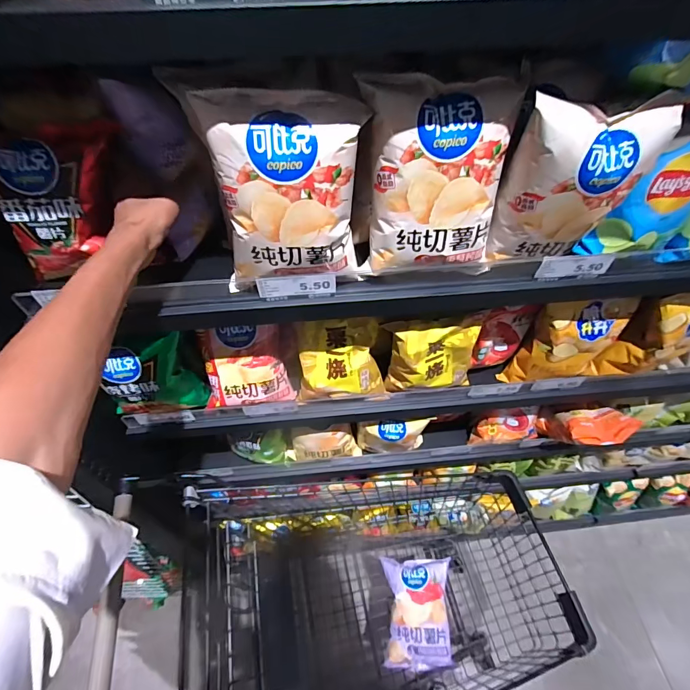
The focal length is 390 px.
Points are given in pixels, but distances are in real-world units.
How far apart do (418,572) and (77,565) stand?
33.57 inches

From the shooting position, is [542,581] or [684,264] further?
[542,581]

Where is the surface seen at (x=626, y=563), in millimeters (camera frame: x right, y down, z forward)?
(969, 752, 1357)

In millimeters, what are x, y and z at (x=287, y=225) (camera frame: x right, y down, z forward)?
(-56, -117, 385)

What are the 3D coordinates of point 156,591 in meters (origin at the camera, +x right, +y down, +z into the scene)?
(-0.547, 0.715, 1.145)

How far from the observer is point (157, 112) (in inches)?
16.15

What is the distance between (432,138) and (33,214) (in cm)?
40.9

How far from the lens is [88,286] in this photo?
1.027 feet

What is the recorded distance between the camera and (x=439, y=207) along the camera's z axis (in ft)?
1.295

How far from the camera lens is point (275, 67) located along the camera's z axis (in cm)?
39.6

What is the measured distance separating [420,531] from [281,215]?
1127 millimetres

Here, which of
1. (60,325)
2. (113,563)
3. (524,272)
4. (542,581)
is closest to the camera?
(113,563)

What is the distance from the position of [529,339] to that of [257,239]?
48.6cm

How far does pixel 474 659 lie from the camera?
40.79 inches

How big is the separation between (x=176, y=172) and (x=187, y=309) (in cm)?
15.5

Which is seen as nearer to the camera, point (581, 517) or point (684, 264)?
point (684, 264)

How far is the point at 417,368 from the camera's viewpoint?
23.69 inches

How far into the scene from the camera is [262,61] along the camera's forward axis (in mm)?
393

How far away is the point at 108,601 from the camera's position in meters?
0.555

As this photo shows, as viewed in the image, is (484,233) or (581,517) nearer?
(484,233)

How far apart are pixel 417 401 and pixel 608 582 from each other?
3.925 ft

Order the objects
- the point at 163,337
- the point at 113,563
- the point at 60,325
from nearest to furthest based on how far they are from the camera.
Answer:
the point at 113,563, the point at 60,325, the point at 163,337

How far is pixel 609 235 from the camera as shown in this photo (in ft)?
1.582
